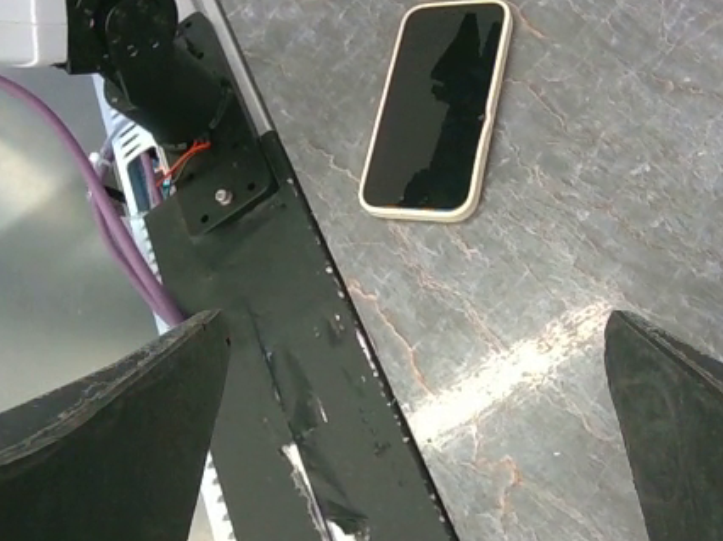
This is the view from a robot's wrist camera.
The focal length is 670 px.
Determine whether the spot at pixel (571, 275) is located at a distance greater than 0.7 metres from the camera. (Y/N)
Answer:
N.
Determine whether the spot at pixel (221, 200) is located at a distance greater than 0.72 metres from the camera. (Y/N)
Answer:
N.
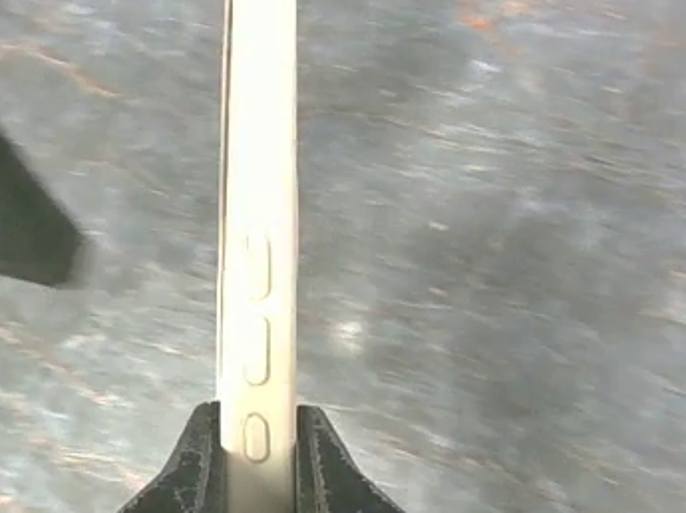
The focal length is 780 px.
Determine whether the spot at pixel (283, 231) is located at a distance greater than 0.3 metres from the camera. (Y/N)
Answer:
N.
Determine whether the spot at pixel (154, 199) is located at a distance greater than 0.2 metres from the camera. (Y/N)
Answer:
Y.
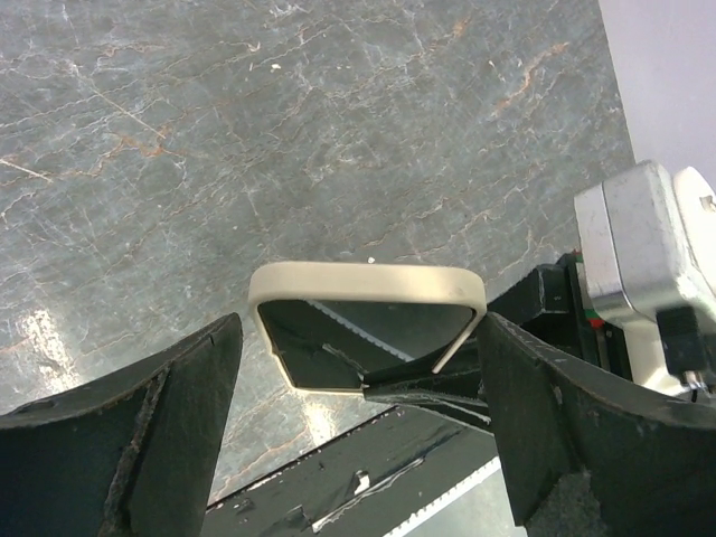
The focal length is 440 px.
Determine whether the spot at pixel (291, 284) is located at a distance greater than 0.23 metres from the camera. (Y/N)
Answer:
N.
Determine whether the spot at pixel (697, 126) is located at a distance greater than 0.4 metres from the camera. (Y/N)
Answer:
Y.
